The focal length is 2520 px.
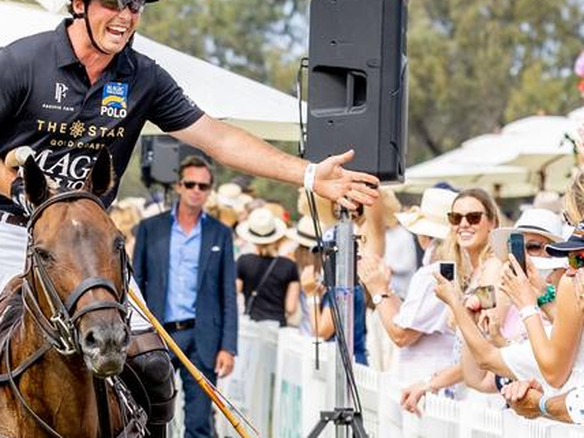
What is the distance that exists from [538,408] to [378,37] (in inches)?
72.2

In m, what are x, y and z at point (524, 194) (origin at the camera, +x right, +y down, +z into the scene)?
(5.14, -0.54, 55.61)

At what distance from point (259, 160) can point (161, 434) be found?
126cm

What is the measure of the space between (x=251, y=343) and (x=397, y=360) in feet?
24.4

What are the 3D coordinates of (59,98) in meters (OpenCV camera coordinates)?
(-0.94, -0.48, 10.16)

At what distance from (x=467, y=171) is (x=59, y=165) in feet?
113

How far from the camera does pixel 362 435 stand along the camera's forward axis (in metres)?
11.0

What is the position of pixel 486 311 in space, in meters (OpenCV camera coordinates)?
(0.95, 0.45, 12.34)

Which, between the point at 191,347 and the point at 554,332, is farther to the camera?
the point at 191,347

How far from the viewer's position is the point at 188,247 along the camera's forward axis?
1947 cm

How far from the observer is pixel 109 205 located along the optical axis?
9.83 metres

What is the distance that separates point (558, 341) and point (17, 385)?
2226mm

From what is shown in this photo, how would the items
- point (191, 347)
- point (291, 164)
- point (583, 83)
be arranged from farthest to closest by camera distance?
point (583, 83), point (191, 347), point (291, 164)

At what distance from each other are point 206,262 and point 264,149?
8435mm

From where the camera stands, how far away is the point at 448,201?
54.0 ft

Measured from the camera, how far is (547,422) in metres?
9.07

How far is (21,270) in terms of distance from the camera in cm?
1079

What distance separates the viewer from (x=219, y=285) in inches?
761

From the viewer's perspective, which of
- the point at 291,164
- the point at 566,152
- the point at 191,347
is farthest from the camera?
the point at 566,152

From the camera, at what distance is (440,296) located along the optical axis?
11773 mm

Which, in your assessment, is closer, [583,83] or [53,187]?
[53,187]

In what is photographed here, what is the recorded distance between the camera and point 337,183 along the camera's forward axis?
1048 centimetres

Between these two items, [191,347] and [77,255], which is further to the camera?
[191,347]
